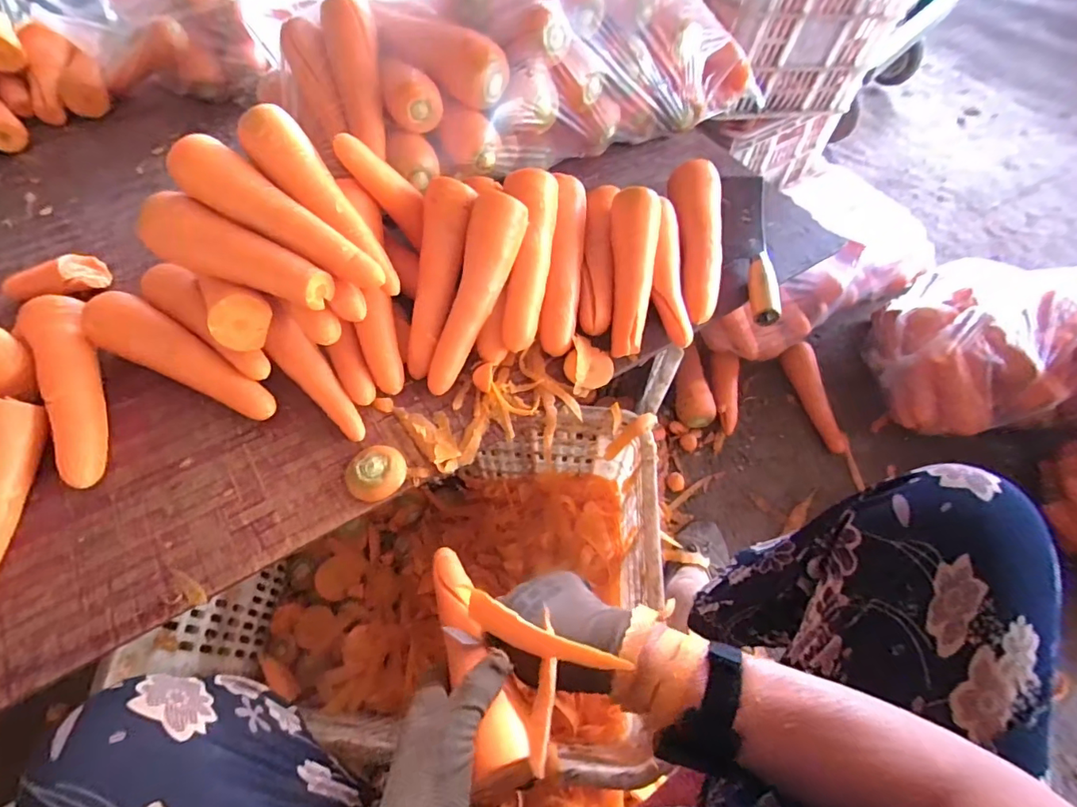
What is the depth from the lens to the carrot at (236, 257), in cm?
46.1
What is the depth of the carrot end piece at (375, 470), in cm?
48.3
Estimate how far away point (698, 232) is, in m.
0.591
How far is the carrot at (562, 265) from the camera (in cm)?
57.5
